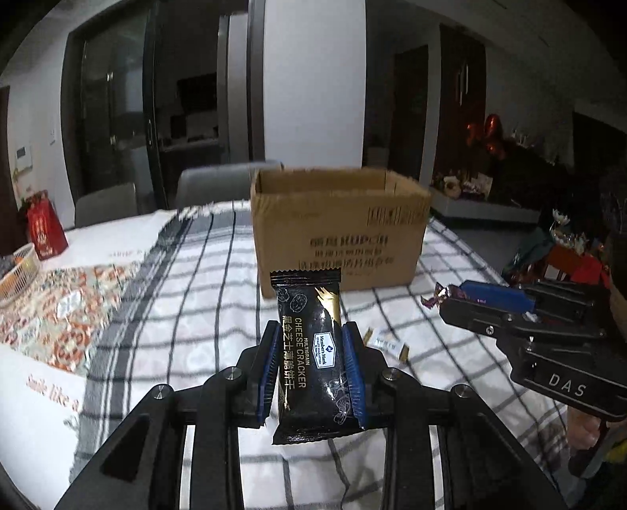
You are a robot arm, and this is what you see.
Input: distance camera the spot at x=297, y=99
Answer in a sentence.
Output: The camera depth at the spot at x=297, y=99 is 1.179 metres.
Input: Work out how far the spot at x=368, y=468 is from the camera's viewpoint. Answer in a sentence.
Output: The camera depth at the spot at x=368, y=468 is 0.146 metres.
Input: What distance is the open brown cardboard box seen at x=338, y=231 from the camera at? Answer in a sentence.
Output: The z-distance from the camera to the open brown cardboard box seen at x=338, y=231 is 0.293 metres.
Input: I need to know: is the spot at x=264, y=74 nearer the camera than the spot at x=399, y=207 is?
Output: no
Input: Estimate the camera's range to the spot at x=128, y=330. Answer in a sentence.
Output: The spot at x=128, y=330 sits 0.266 metres from the camera.
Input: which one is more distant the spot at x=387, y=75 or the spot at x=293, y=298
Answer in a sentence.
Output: Comparing the spot at x=387, y=75 with the spot at x=293, y=298, the object at greater depth is the spot at x=387, y=75.
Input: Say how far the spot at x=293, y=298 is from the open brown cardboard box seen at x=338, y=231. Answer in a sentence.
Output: The distance separating the spot at x=293, y=298 and the open brown cardboard box seen at x=338, y=231 is roughly 0.178 metres.
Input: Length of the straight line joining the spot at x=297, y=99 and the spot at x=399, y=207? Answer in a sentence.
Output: As the crow flies, the spot at x=297, y=99 to the spot at x=399, y=207 is 1.230 metres.
